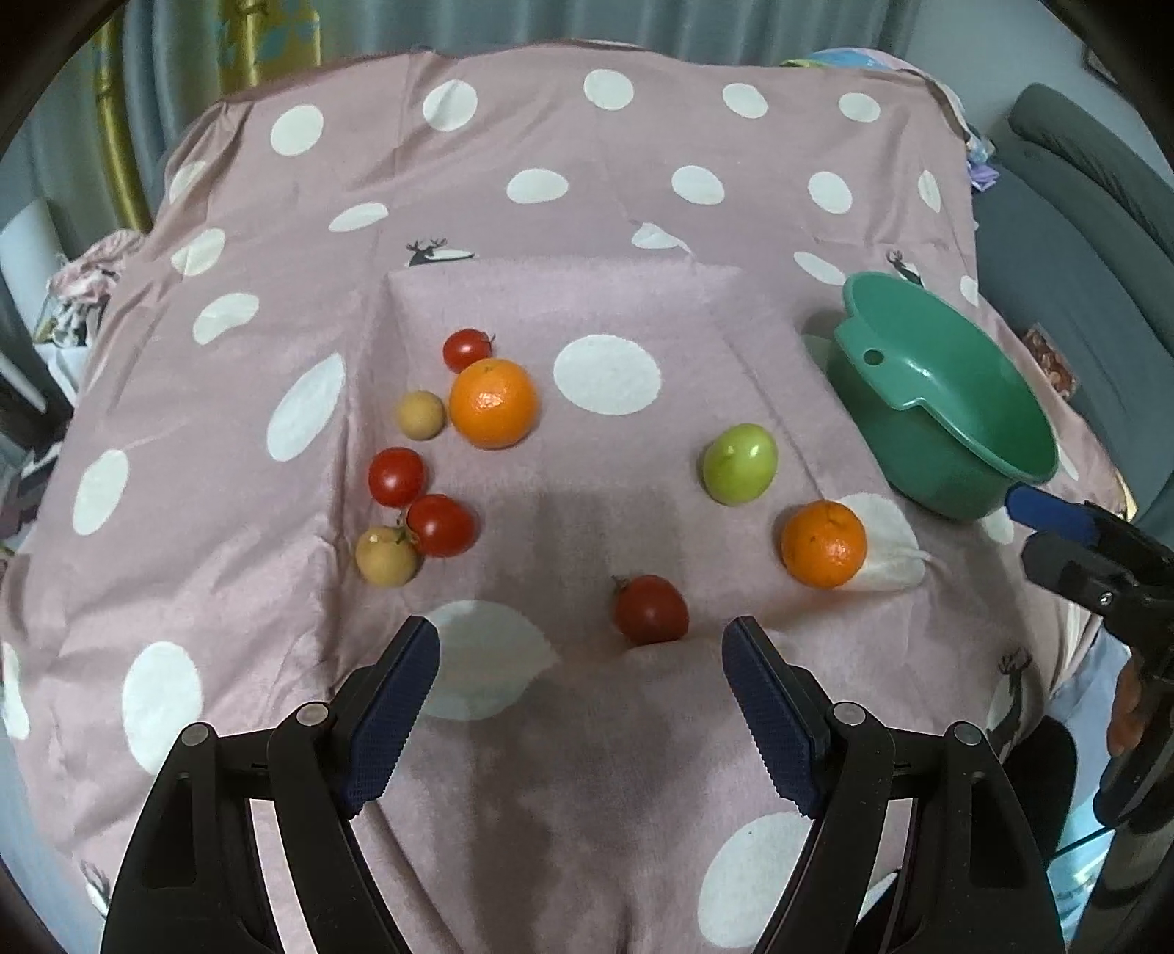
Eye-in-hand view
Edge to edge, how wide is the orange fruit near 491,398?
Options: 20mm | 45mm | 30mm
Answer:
45mm
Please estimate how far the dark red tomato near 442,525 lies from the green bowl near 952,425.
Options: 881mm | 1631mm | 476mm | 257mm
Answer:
257mm
